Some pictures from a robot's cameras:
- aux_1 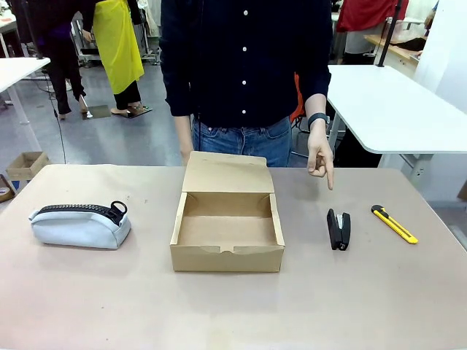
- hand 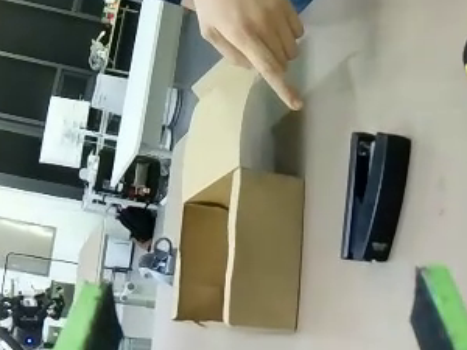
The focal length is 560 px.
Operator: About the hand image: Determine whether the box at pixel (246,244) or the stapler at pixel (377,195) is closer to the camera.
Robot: The stapler
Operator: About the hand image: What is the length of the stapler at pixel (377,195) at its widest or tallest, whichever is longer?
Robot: 112 millimetres
